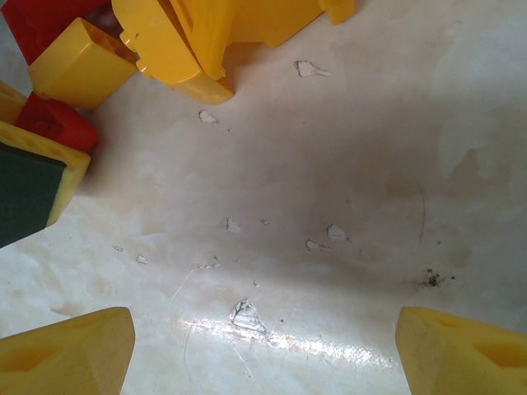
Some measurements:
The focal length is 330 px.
Prompt: A stop to keep the red brick @ (53,123) from being shoved away by the gripper should go on which side of the red brick @ (53,123), left or right, in the camera's view?
Response: Left.

Prompt: If someone wants the gripper to back off from the yellow brick @ (78,62), which way, right or left, should they move it in the camera's view?
Response: Right.

